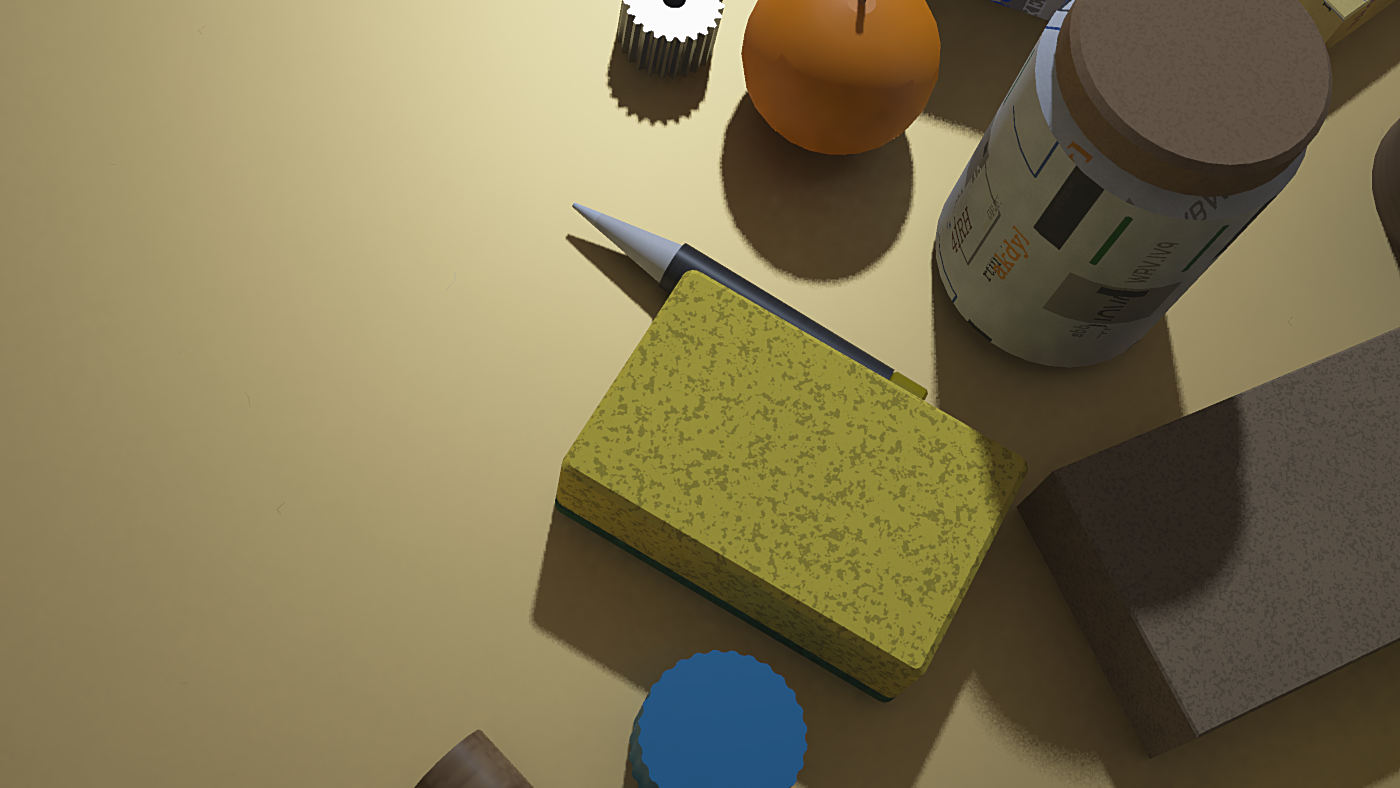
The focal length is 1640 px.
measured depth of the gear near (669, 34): 52.5 centimetres
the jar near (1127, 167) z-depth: 42.1 centimetres
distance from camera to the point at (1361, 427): 49.2 centimetres
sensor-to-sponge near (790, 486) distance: 45.8 centimetres
